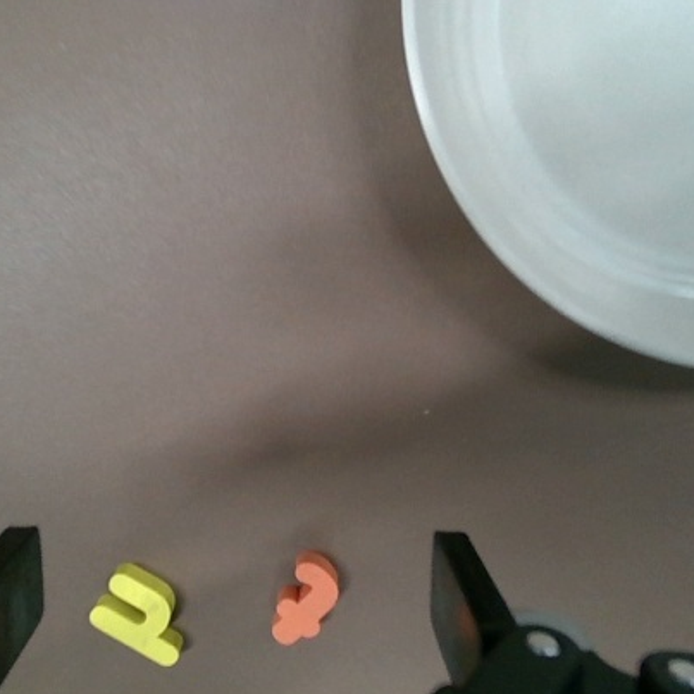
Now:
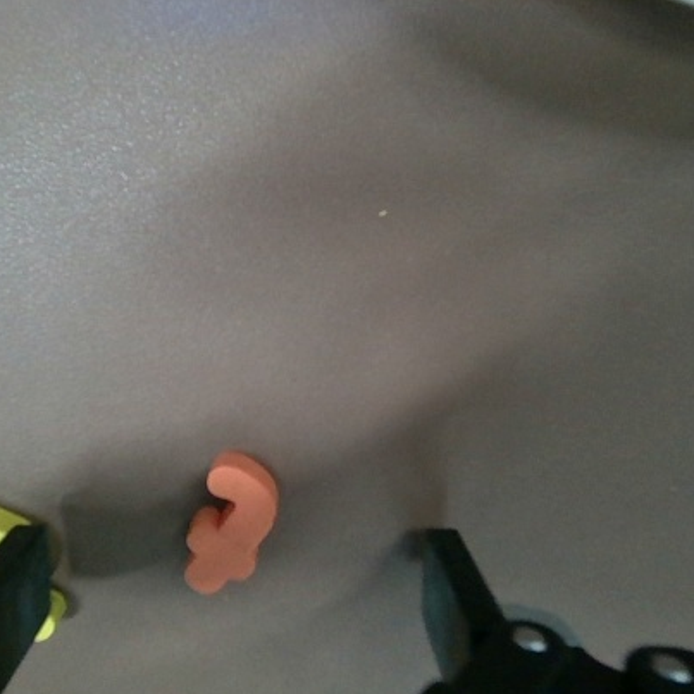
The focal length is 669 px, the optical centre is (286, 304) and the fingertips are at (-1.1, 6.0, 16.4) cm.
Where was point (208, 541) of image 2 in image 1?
[290, 609]
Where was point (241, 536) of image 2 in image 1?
[313, 608]
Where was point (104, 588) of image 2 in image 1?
[212, 632]
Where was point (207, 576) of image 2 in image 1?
[287, 632]
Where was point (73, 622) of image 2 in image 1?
[187, 653]
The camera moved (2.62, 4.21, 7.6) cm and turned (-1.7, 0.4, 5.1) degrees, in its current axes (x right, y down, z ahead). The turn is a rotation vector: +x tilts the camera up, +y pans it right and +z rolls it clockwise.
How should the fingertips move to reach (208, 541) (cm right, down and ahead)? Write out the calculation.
Same point in image 1: (290, 609)
Lens distortion: small
With the camera's turn undone = (290, 609) rotated by (1.7, -0.4, -5.1) degrees = (311, 584)
Parallax in x = 311 - 208 = 103 px
Pixels from centre = 311 - 286 = 25 px
Depth = (focal length * move right - pixels from centre * move ahead) / parallax = (669 * 2.62 - 25 * 7.6) / 103 = (1752.78 - 190) / 103 = 1562.78 / 103 = 15.2 cm
Right of the camera = (x - centre x) * depth / focal length = (208 - 286) * 15.2 / 669 = -1.8 cm
Down from the camera = (y - centre y) * depth / focal length = (541 - 304) * 15.2 / 669 = 5.4 cm
From the fingertips = (right, down, depth) - fingertips = (-1.8, 5.4, 15.2) - (-1.1, 6.0, 16.4) = (-0.7, -0.6, -1.2) cm
If I closed now, would that point be between the fingertips? yes
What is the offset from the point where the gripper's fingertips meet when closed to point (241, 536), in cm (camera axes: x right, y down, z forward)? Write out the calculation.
Same point in image 1: (313, 608)
Lens distortion: small
With the camera's turn undone = (313, 608) rotated by (1.7, -0.4, -5.1) degrees = (334, 581)
Parallax in x = 334 - 241 = 93 px
Pixels from centre = 334 - 286 = 48 px
Depth = (focal length * move right - pixels from centre * move ahead) / parallax = (669 * 2.62 - 48 * 7.6) / 93 = (1752.78 - 364.8) / 93 = 1387.98 / 93 = 14.9 cm
Right of the camera = (x - centre x) * depth / focal length = (241 - 286) * 14.9 / 669 = -1.0 cm
Down from the camera = (y - centre y) * depth / focal length = (536 - 304) * 14.9 / 669 = 5.2 cm
From the fingertips = (right, down, depth) - fingertips = (-1.0, 5.2, 14.9) - (-1.1, 6.0, 16.4) = (0.1, -0.8, -1.5) cm
If I closed now, would that point be between the fingertips? yes
